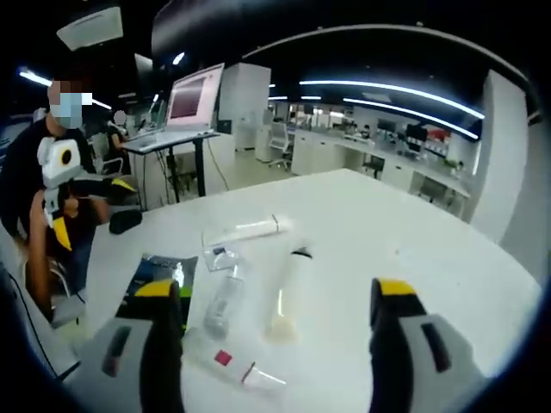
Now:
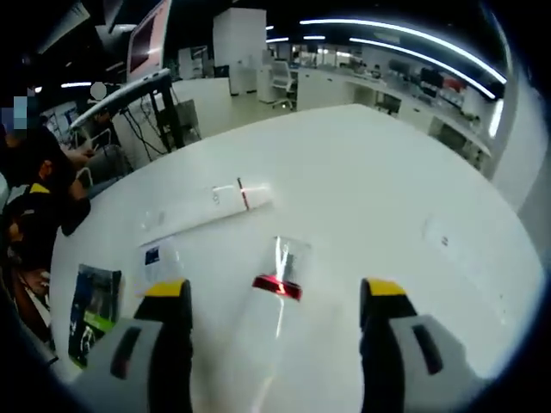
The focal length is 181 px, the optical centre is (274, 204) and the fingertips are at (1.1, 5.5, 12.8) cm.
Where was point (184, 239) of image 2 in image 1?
[237, 245]
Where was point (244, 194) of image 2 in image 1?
[277, 222]
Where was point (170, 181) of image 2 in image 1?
[220, 210]
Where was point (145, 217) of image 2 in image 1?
[206, 230]
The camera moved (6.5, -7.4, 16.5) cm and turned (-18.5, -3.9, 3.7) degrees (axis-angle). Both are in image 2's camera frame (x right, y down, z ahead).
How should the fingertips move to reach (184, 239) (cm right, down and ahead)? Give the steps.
In image 1: (237, 245)
Lens distortion: too large to triangulate
Depth ≈ 18.9 cm
Right of the camera ≈ -10.5 cm
Down from the camera ≈ 4.0 cm
From the fingertips = (right, down, depth) - fingertips = (-10.5, 4.0, 18.9) - (1.1, 5.5, 12.8) = (-11.6, -1.5, 6.1) cm
If I closed now, would that point be between the fingertips? no
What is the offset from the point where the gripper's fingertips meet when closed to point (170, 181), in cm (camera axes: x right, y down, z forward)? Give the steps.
In image 1: (220, 210)
Lens distortion: too large to triangulate
Depth ≈ 26.8 cm
Right of the camera ≈ -17.7 cm
Down from the camera ≈ -4.0 cm
From the fingertips = (right, down, depth) - fingertips = (-17.7, -4.0, 26.8) - (1.1, 5.5, 12.8) = (-18.8, -9.5, 14.0) cm
If I closed now, would that point be between the fingertips? no
